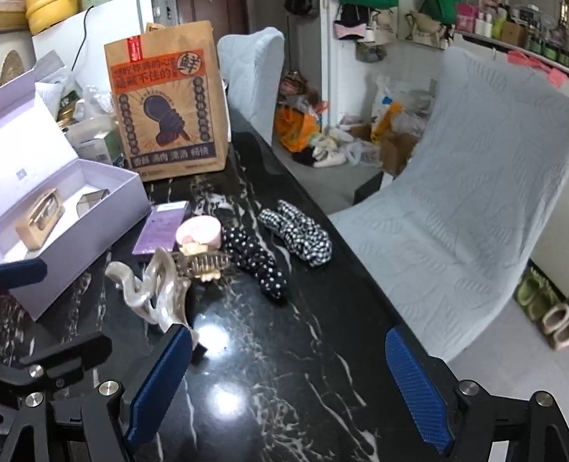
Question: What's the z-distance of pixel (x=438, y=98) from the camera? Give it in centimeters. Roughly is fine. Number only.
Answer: 65

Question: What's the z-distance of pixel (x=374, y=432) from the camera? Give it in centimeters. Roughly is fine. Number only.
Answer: 16

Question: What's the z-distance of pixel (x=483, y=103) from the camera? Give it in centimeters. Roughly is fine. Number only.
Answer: 54

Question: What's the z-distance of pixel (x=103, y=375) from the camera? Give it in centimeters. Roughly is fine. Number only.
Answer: 19

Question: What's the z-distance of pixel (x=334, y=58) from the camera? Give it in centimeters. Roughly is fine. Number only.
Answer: 177

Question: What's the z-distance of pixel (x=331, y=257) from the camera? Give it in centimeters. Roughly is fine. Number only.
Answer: 29

